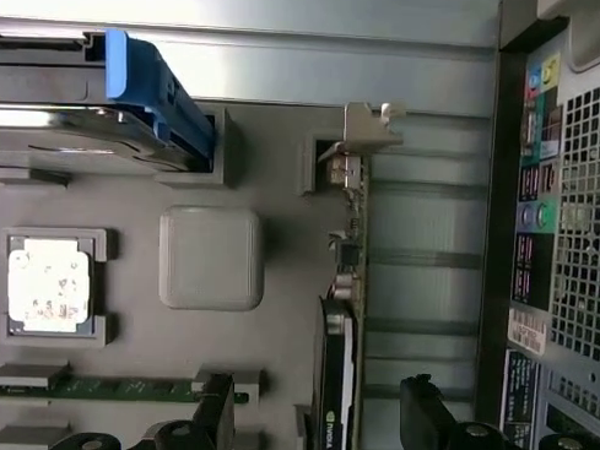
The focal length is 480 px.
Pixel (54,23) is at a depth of 0.275 m.
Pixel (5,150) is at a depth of 0.169 m.
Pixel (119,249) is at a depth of 0.271 m.
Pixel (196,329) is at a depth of 0.273 m.
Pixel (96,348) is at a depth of 0.271 m.
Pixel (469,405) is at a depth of 0.279 m.
